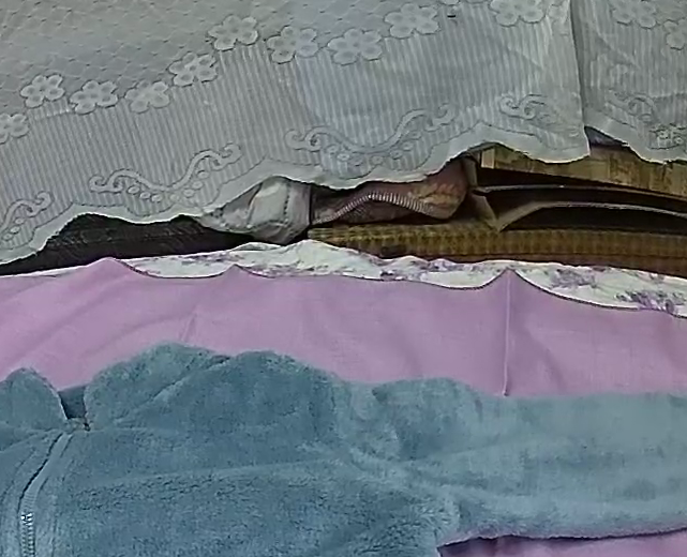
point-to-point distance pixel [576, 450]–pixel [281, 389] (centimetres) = 17.6
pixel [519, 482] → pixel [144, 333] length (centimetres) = 30.9
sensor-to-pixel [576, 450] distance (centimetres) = 34.5
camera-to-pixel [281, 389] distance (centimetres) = 38.7
